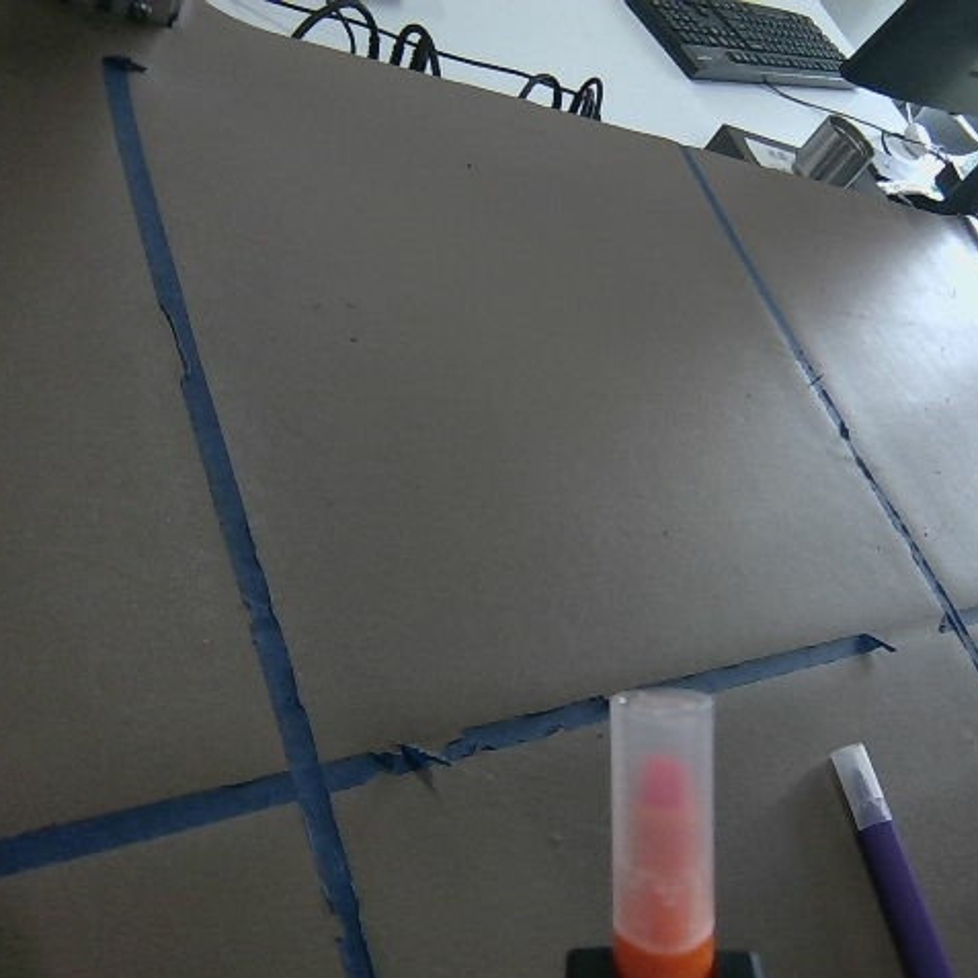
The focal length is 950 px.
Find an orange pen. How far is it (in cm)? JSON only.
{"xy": [663, 819], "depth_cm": 16.3}
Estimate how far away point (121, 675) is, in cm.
28.7
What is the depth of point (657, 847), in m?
0.162
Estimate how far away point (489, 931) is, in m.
0.305
